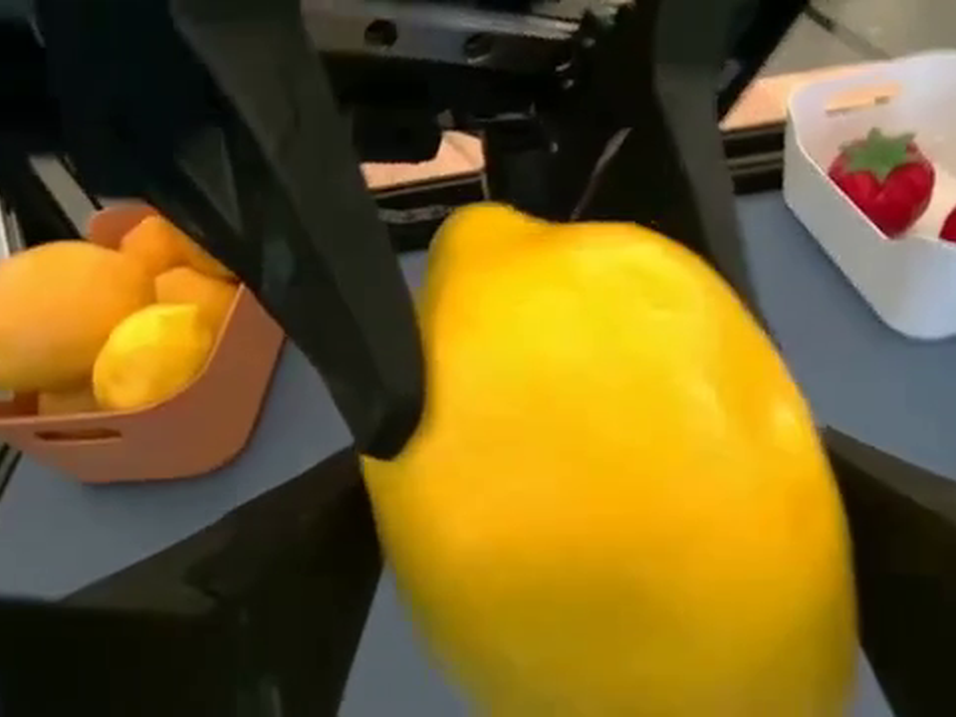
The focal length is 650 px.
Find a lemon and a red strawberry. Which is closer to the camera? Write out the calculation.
Lemon: at (158, 347), depth ≈ 33.2 cm
Red strawberry: at (879, 170), depth ≈ 40.8 cm
Comparison: 33.2 < 40.8
Closer to the camera: lemon
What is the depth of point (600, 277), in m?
0.08
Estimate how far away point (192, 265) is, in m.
0.40
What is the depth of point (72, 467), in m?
0.37
